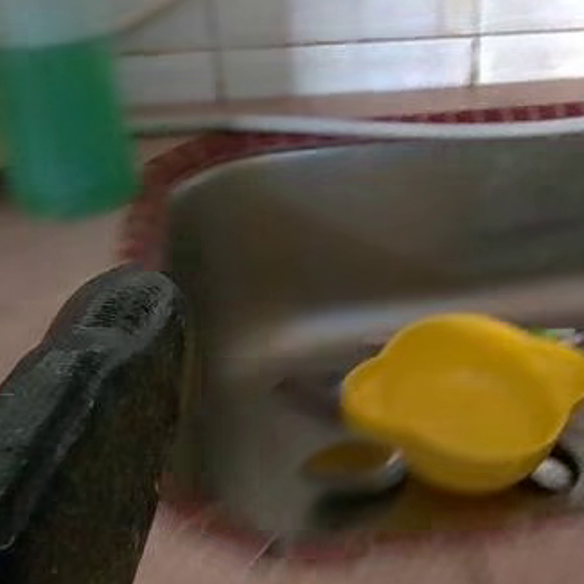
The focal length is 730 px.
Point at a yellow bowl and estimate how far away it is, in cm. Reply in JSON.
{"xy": [475, 396], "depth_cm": 41.6}
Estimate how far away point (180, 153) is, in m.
0.428
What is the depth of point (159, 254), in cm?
33.1
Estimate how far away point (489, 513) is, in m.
0.387
